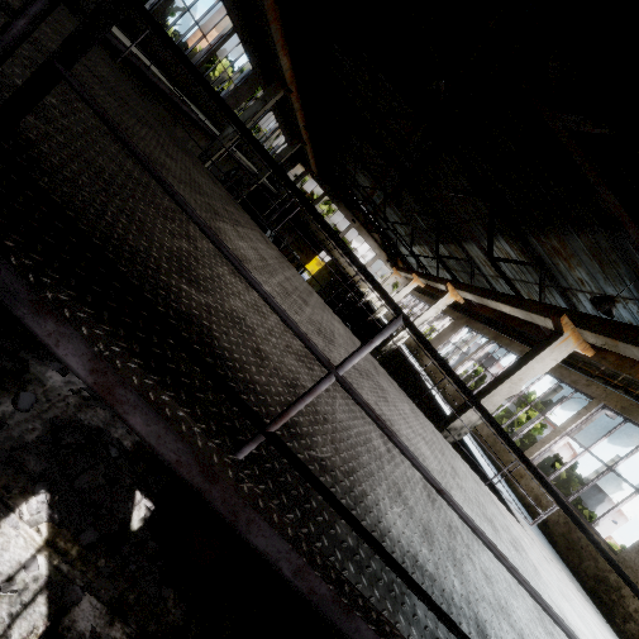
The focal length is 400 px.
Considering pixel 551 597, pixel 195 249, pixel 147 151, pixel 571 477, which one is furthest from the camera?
pixel 571 477

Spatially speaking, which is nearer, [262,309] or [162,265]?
[162,265]

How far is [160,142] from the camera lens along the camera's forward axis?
4.17m

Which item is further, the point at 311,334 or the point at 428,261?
the point at 428,261

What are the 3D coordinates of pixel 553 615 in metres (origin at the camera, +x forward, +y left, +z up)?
(1.29, -0.76, -0.96)

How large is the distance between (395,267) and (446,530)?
126ft

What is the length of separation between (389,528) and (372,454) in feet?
2.07

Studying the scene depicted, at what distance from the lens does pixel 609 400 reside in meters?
11.0

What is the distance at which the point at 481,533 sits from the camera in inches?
49.1

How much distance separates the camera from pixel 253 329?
7.53ft

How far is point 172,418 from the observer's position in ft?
3.95

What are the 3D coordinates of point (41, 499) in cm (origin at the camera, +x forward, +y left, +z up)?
(513, 339, -219)

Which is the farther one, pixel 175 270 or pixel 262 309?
pixel 262 309

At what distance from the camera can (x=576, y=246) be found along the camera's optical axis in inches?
410

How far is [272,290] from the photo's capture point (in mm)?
3523

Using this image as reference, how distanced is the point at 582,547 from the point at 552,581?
4547 mm

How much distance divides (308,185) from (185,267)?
4442 centimetres

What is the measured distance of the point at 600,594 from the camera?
293 inches

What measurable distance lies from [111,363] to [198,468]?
1.45 feet

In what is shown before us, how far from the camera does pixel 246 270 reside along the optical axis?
116 centimetres

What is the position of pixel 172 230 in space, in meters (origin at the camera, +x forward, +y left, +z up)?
(2.37, 0.84, 0.51)

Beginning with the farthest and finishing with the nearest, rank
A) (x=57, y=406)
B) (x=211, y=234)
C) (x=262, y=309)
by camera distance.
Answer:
(x=57, y=406) > (x=262, y=309) > (x=211, y=234)

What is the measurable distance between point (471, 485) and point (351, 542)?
4323mm
